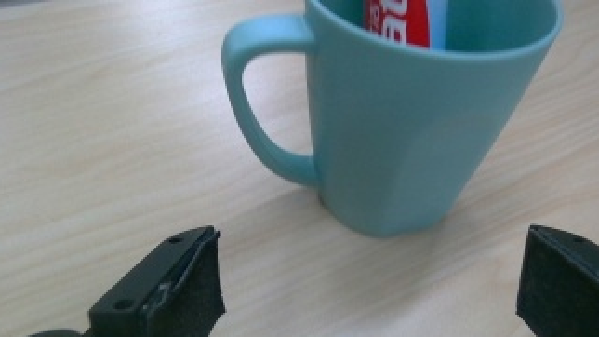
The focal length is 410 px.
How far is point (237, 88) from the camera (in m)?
0.139
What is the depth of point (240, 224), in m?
0.195
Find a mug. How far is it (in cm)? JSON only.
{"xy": [419, 120], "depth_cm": 13.0}
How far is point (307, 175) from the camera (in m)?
0.185
